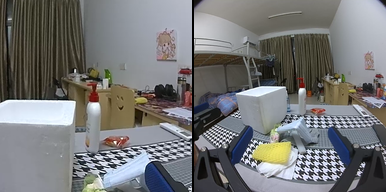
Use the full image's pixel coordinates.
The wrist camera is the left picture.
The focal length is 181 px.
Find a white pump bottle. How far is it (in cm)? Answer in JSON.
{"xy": [93, 122], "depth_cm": 49.5}
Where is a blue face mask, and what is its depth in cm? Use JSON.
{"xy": [127, 171], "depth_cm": 29.1}
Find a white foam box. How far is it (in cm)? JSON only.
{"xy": [25, 149], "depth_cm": 27.9}
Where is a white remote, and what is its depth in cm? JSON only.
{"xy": [178, 131], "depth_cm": 62.5}
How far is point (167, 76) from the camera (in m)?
1.588
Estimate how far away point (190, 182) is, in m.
0.333
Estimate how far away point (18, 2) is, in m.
3.380
